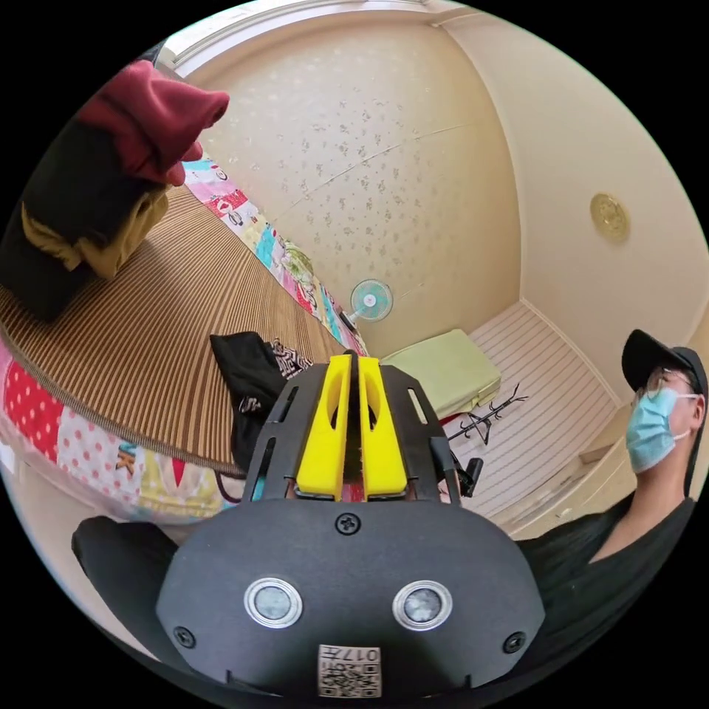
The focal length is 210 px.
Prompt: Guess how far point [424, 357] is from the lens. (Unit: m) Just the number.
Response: 2.772

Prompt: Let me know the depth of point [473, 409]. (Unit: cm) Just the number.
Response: 253.1

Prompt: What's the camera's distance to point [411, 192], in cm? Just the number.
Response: 151.3

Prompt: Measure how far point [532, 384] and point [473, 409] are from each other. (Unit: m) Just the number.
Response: 0.931

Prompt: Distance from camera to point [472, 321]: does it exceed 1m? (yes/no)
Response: Yes

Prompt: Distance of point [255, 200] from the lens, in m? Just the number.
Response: 1.282

